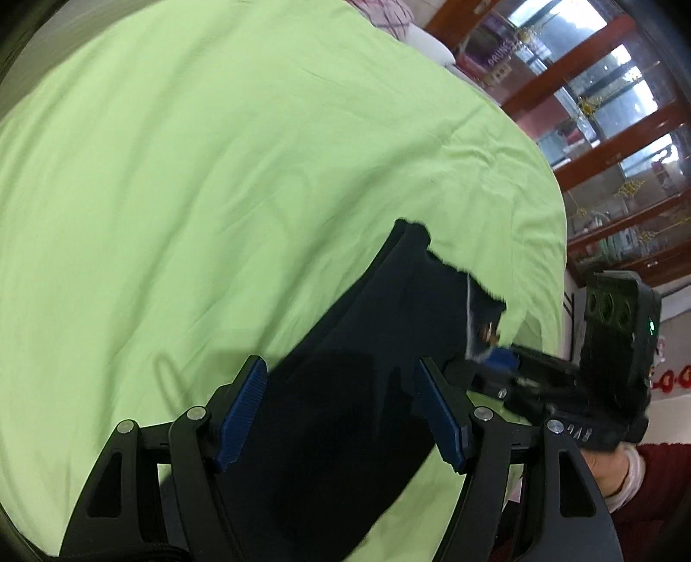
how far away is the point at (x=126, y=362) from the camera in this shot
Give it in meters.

The estimated depth of the point at (x=126, y=362) from the camera is 0.11 meters.

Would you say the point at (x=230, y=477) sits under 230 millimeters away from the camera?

yes

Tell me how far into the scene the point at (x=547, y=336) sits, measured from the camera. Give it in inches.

The distance from the camera to the point at (x=547, y=336) is 10 inches.

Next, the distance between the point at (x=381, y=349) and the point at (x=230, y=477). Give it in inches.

The estimated distance from the point at (x=230, y=477) to the point at (x=381, y=349) is 5 inches.

